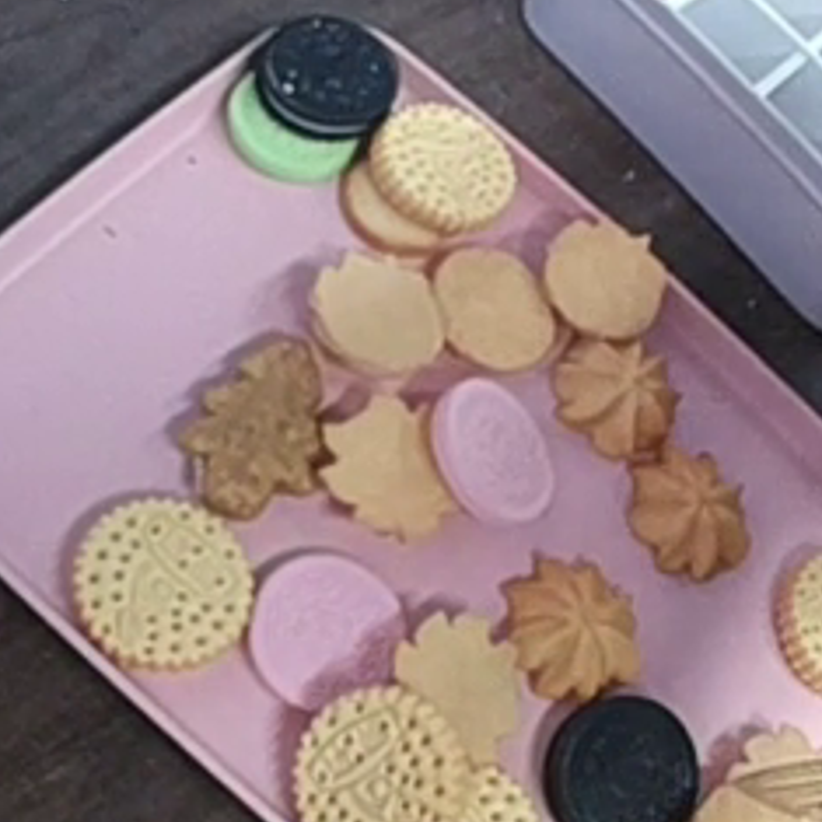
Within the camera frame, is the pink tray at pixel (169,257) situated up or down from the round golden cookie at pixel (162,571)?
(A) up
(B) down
A

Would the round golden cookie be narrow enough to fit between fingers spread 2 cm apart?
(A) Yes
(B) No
B

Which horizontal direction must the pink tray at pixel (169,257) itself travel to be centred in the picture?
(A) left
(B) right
B

